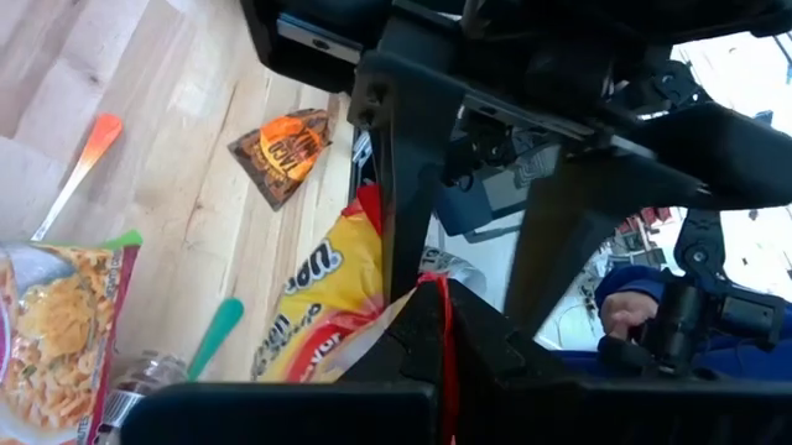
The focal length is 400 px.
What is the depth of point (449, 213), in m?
1.607
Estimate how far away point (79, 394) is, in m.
0.204
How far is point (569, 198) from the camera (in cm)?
14.2
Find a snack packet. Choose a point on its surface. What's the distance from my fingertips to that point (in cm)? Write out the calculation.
Where the fingertips would meet: at (436, 296), depth ≈ 11.0 cm
Snack packet: at (276, 152), depth ≈ 42.3 cm
Ahead = object depth − fingertip depth = 42.3 − 11.0 = 31.3 cm
Right of the fingertips ≈ -14.0 cm
Down from the fingertips ≈ -9.7 cm
Straight-line distance = √(ahead² + right² + down²) = √(31.3² + (-14.0)² + (-9.7)²) = 35.6 cm
